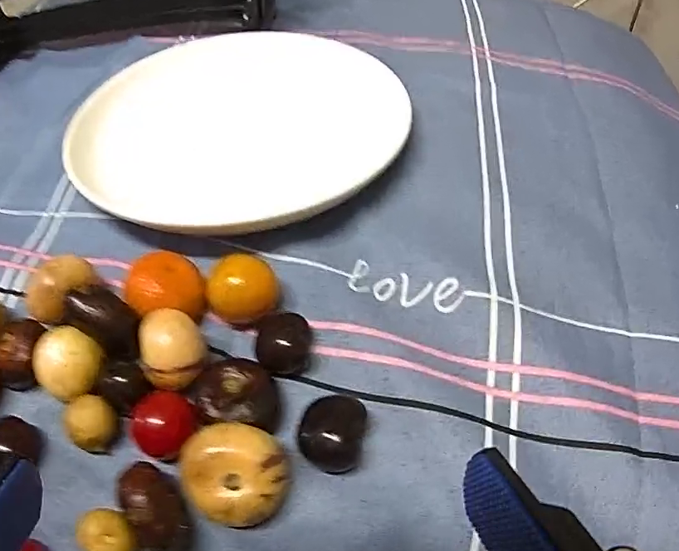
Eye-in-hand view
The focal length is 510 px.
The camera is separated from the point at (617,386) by 23.9 cm.
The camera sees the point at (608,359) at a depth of 25.0 cm.
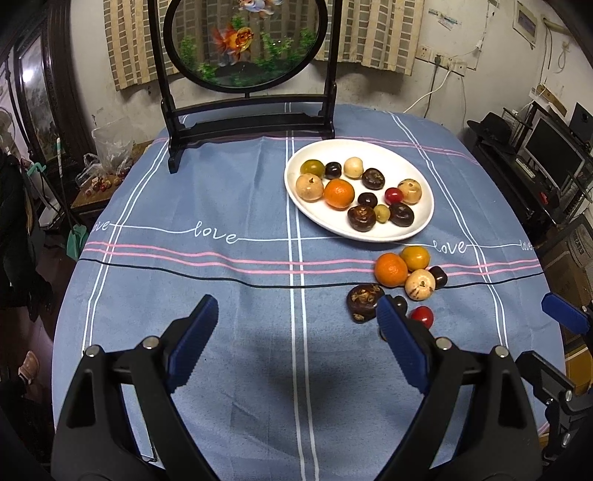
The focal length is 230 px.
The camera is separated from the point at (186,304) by 24.9 cm.
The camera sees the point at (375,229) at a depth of 32.5 cm.
